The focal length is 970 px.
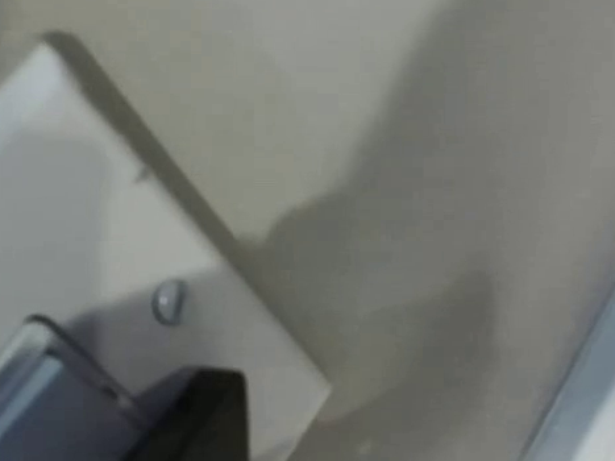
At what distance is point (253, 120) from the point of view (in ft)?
0.525

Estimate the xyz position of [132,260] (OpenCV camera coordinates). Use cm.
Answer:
(-2.5, 0.4, 13.9)

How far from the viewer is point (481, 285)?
20.7 cm

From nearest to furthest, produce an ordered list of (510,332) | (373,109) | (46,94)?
(46,94) → (373,109) → (510,332)

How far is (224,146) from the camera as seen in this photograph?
0.511ft

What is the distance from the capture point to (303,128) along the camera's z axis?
168 mm

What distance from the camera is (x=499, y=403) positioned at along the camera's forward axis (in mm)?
214

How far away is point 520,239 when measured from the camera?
0.708 ft

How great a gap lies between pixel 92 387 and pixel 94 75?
0.145 ft

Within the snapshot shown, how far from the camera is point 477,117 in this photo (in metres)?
0.202

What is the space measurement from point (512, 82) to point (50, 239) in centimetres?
11.6

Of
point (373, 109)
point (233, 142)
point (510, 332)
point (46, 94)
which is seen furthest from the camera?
point (510, 332)

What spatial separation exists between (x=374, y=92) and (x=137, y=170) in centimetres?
5.7

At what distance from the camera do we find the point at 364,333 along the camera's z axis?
0.598 ft

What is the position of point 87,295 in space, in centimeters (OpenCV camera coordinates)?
(-3.1, 0.9, 13.4)

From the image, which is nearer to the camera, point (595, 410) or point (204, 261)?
point (204, 261)

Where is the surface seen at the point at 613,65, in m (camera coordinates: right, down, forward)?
(0.074, -0.040, 0.238)

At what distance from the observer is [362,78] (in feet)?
0.581

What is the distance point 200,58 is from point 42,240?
4.1cm

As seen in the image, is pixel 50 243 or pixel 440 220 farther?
pixel 440 220

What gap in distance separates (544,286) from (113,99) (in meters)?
0.121

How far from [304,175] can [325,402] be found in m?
0.042

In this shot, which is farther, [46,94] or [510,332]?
[510,332]
